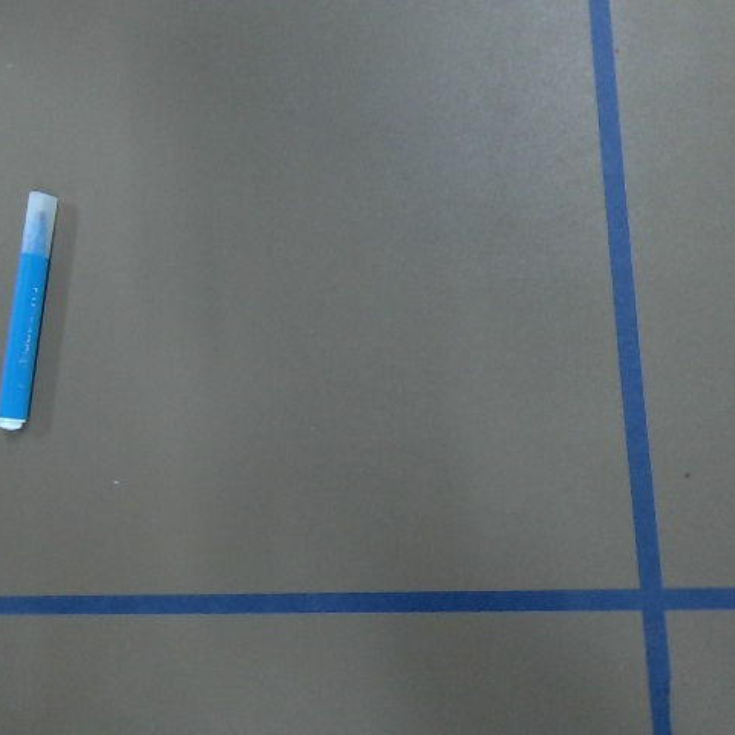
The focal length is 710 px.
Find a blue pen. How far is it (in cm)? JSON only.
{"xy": [40, 210], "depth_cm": 39.8}
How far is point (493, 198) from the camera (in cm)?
36.3
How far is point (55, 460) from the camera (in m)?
0.391
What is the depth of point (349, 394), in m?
0.366
